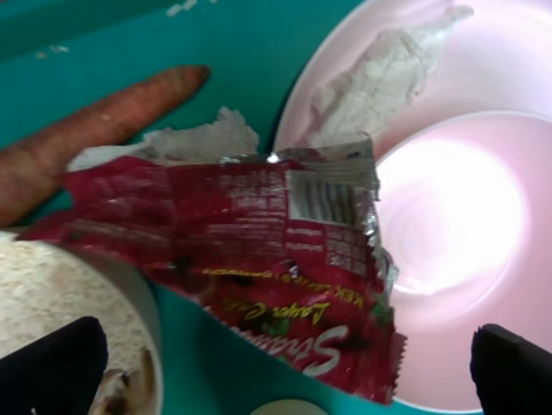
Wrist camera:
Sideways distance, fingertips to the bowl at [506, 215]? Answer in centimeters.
About 10.7 centimeters to the right, I think.
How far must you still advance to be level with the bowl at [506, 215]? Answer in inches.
That'd be 3.8 inches.
